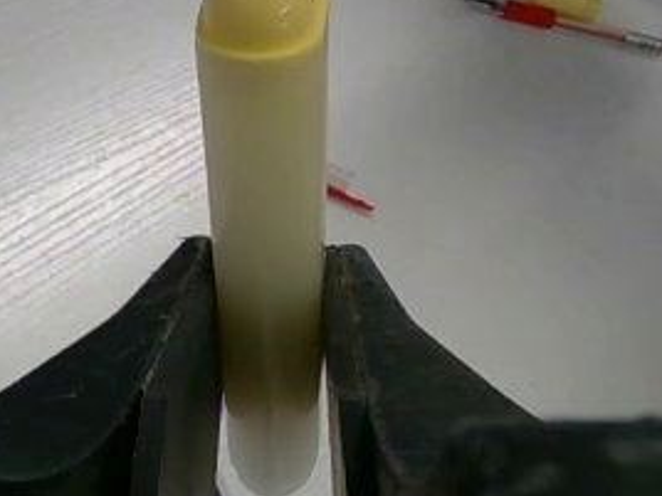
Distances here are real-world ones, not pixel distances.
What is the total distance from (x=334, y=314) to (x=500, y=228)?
1.195 feet

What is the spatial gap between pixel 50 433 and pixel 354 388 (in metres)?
0.028

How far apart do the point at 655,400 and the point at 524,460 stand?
455 millimetres

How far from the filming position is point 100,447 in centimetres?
7.1

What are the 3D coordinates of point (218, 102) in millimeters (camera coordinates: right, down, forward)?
(-12, -16, 104)

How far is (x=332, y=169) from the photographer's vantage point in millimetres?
445

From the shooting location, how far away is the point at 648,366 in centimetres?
46.8

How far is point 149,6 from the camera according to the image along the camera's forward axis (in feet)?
1.448

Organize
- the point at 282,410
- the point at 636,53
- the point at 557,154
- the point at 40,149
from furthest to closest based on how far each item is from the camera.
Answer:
the point at 636,53 > the point at 557,154 > the point at 40,149 > the point at 282,410

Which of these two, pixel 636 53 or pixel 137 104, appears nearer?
pixel 137 104

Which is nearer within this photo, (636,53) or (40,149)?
(40,149)

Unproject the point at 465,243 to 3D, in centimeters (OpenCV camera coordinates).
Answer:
(6.3, -0.3, 45.6)

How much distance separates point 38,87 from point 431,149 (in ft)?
0.607

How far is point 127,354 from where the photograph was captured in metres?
0.099

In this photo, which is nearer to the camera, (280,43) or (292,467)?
(292,467)

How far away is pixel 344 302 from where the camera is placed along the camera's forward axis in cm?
11.6

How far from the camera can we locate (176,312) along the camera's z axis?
0.111 metres

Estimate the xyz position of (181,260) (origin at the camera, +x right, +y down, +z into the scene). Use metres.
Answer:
(-0.020, 0.001, 0.129)

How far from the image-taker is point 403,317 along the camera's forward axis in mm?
110

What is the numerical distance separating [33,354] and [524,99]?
27.6 cm

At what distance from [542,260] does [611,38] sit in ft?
0.494

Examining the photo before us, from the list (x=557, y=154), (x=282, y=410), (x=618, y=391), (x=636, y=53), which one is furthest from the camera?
(x=636, y=53)

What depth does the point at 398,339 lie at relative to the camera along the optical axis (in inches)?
4.00
